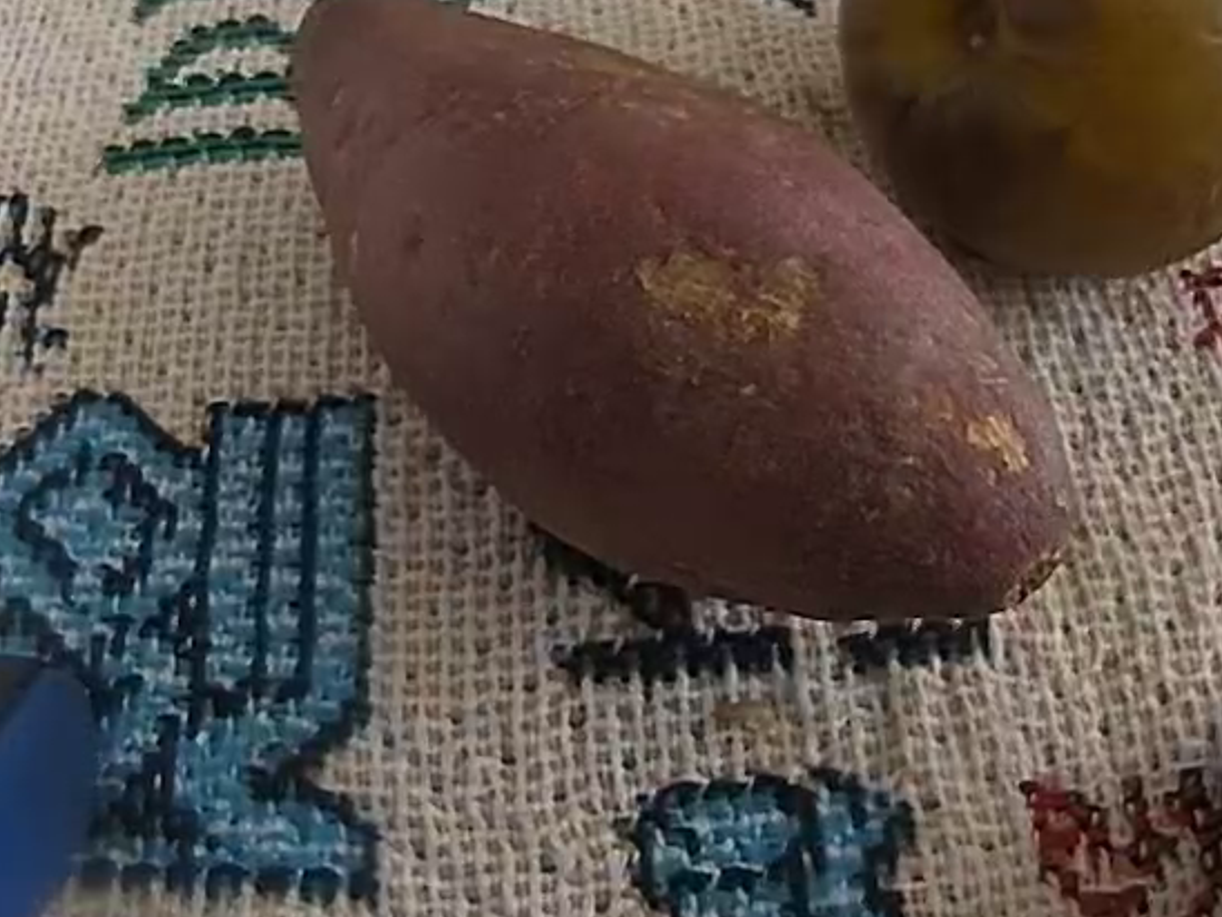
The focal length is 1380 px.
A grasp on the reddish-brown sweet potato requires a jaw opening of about 1.4 inches.
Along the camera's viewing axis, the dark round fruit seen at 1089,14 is 4.5 inches out.
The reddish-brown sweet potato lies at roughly 3.8 inches from the camera.
